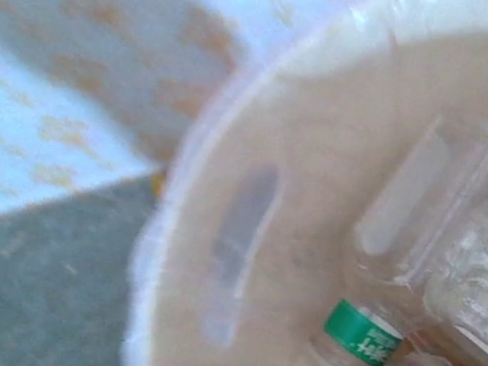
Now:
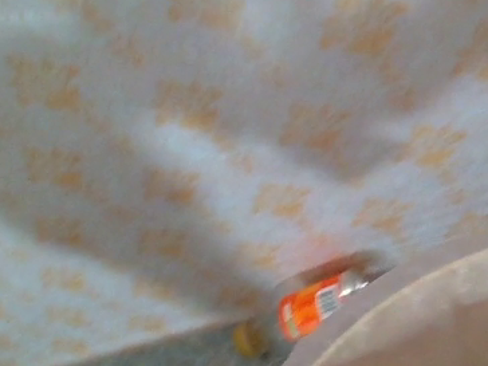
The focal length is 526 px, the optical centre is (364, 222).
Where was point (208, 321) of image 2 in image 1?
[121, 173]
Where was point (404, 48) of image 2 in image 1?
out of view
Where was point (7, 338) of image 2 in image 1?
out of view
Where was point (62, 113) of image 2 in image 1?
out of view
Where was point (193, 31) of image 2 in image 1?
out of view
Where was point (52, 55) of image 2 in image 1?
out of view
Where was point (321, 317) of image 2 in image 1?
hidden
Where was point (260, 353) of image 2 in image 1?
hidden
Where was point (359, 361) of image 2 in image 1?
[306, 79]
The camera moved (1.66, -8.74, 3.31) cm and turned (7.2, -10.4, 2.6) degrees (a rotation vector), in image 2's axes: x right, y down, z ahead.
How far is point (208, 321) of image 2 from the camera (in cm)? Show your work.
Match in image 1: (121, 173)
Lens distortion: small
With the camera's turn undone = (121, 173) rotated by (-7.2, 10.4, -2.6) degrees = (229, 249)
Disparity in y = 249 - 321 = -72 px
Pixels from centre = 249 - 222 = 27 px
Depth = (focal length × move down - pixels from centre × move ahead) / disparity = (526 × (-8.74) - 27 × 3.31) / (-72) = (-4597.24 - 89.37) / (-72) = -4686.61 / (-72) = 65.1 cm
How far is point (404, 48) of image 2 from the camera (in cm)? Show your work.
Match in image 1: out of view, so can't triangulate
Depth by eye ≈ 34.9 cm
